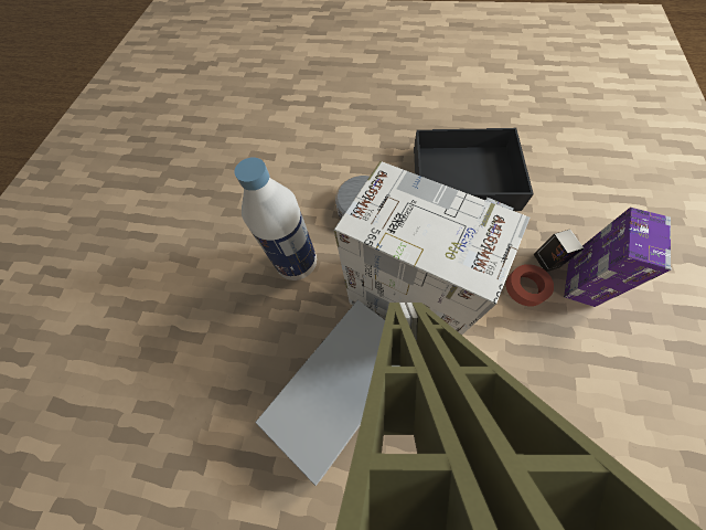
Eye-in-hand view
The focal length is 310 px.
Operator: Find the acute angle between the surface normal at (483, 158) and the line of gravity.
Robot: 0°.
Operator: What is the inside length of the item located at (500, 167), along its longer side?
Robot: 16 cm.
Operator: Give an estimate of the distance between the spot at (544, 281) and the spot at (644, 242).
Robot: 11 cm.
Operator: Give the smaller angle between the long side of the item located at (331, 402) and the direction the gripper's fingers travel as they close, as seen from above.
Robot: 51°.
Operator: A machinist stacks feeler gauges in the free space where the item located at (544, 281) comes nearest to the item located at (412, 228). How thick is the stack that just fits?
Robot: 6 cm.
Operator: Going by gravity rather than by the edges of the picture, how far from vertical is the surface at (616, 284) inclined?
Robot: 0°.
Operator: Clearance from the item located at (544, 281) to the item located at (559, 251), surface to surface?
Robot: 1 cm.
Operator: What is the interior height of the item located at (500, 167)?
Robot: 4 cm.
